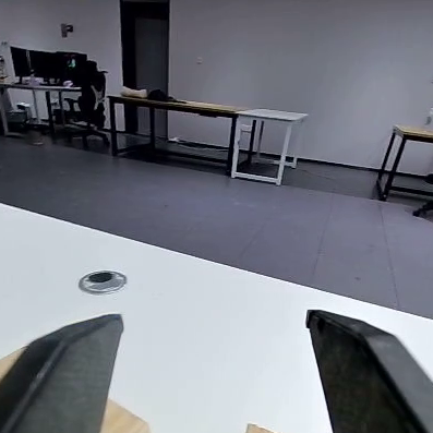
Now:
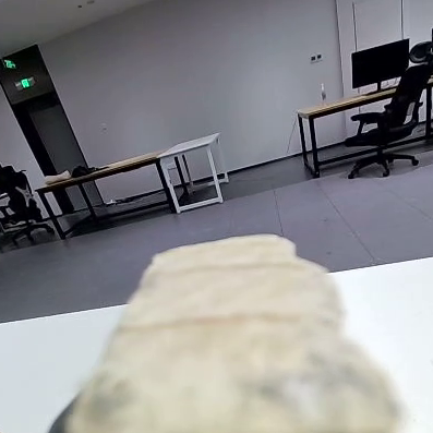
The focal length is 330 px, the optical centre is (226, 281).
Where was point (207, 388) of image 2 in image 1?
out of view
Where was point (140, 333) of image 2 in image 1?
moved
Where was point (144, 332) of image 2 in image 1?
moved
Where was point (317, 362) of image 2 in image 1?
moved
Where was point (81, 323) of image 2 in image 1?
[68, 239]
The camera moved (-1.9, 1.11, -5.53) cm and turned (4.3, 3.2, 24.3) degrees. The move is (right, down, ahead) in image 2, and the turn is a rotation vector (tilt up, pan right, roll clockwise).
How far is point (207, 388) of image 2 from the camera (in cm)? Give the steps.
Same point in image 1: out of view, so can't triangulate
Depth by eye ≈ 6.8 cm
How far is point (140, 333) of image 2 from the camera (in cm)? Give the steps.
Same point in image 1: it moved, so can't triangulate
Depth by eye ≈ 8.0 cm
